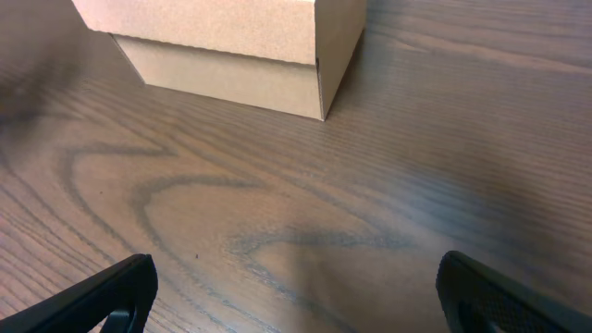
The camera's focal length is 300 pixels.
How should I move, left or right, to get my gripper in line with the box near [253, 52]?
left

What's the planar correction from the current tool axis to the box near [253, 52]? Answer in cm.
2.6 to the left, 5.7 up

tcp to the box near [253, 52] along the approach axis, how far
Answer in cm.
13.5

